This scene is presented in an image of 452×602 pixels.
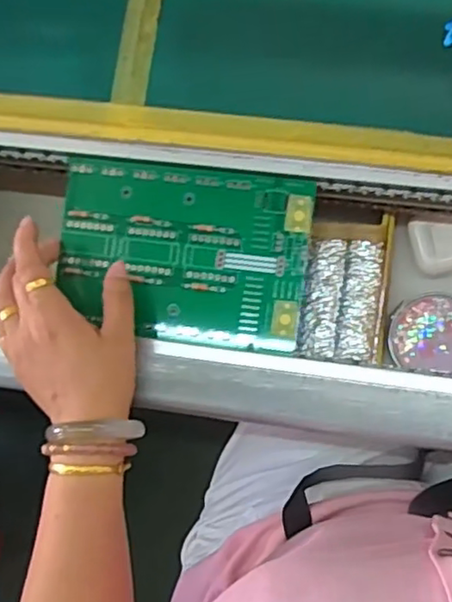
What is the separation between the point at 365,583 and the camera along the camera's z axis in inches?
10.52

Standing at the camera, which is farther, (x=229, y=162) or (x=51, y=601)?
(x=229, y=162)

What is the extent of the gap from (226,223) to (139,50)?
13.4 centimetres

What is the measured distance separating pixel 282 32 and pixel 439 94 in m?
0.12

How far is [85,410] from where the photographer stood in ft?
1.38

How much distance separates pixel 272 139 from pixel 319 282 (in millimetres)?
132

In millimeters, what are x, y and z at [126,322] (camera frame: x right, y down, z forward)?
(-65, 16, 433)

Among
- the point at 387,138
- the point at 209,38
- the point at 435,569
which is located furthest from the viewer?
the point at 209,38

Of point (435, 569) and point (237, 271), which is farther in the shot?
point (237, 271)

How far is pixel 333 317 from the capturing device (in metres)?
0.53

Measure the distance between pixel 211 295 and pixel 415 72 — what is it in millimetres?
204

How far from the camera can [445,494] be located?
52.0cm

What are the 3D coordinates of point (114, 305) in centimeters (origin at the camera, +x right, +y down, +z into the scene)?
(-7.3, 0.6, 43.4)

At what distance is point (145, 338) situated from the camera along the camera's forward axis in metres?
0.45

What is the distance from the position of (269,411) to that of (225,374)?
1.56 inches

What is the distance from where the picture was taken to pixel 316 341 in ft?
1.72

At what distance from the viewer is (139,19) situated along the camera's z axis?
0.49 m

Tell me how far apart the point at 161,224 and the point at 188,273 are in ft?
0.14

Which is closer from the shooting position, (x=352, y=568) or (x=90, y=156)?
(x=352, y=568)

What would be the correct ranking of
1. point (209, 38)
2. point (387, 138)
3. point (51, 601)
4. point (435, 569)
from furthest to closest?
1. point (209, 38)
2. point (387, 138)
3. point (51, 601)
4. point (435, 569)

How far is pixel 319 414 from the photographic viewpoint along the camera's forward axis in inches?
16.37

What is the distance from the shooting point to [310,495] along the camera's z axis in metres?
0.51

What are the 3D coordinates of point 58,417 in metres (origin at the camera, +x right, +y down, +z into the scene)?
(-0.109, 0.078, 0.423)
